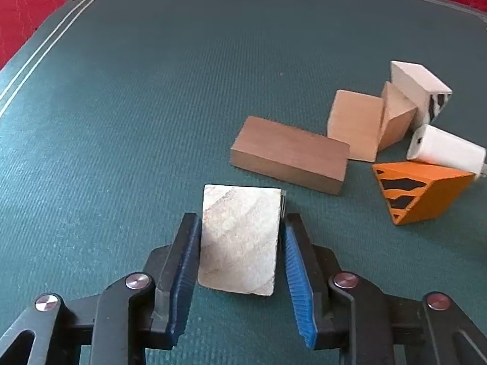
### Compared with the brown wooden block @ (x=266, y=147), does the pale speckled stone-like block @ (x=241, y=217) have more room between it and the photo's top edge?
Yes.

### If the image is revealed gradually from the bottom up, which of the brown wooden block @ (x=266, y=147) or the pale speckled stone-like block @ (x=241, y=217) appears first?
The pale speckled stone-like block.

